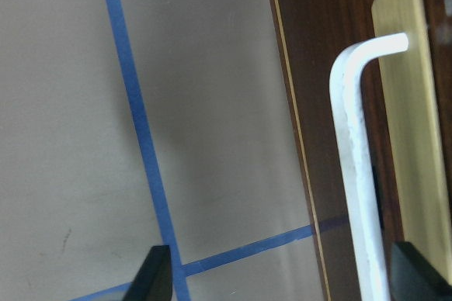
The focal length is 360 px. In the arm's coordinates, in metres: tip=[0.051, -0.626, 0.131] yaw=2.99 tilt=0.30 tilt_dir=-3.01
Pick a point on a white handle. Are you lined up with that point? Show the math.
White handle: pixel (352, 167)
Where the gripper would land: (218, 189)
Offset right in the picture ≈ 0.026 m
Offset up in the picture ≈ 0.038 m
Picture right, in the arm's axes = (cos(yaw), sin(yaw)) = (cos(2.99), sin(2.99)) = (-0.989, 0.151)
Picture up, in the arm's axes = (-sin(yaw), cos(yaw)) = (-0.151, -0.989)
Move = offset right × picture right + offset up × picture up = 0.026 × (-0.989, 0.151) + 0.038 × (-0.151, -0.989) = (-0.031, -0.034) m
Goal = tip + move = (0.051, -0.626) + (-0.031, -0.034) = (0.020, -0.660) m
Length of the move = √((-0.031)² + (-0.034)²) = 0.046 m
Lined up (within 0.02 m)? 0.046 ≥ 0.02, so no
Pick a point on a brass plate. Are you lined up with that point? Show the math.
Brass plate: pixel (412, 129)
Where the gripper would land: (218, 189)
Offset right in the picture ≈ 0.056 m
Offset up in the picture ≈ 0.053 m
Picture right, in the arm's axes = (cos(yaw), sin(yaw)) = (cos(2.99), sin(2.99)) = (-0.989, 0.151)
Picture up, in the arm's axes = (-sin(yaw), cos(yaw)) = (-0.151, -0.989)
Move = offset right × picture right + offset up × picture up = 0.056 × (-0.989, 0.151) + 0.053 × (-0.151, -0.989) = (-0.063, -0.044) m
Goal = tip + move = (0.051, -0.626) + (-0.063, -0.044) = (-0.012, -0.670) m
Length of the move = √((-0.063)² + (-0.044)²) = 0.077 m
Lined up (within 0.02 m)? 0.077 ≥ 0.02, so no
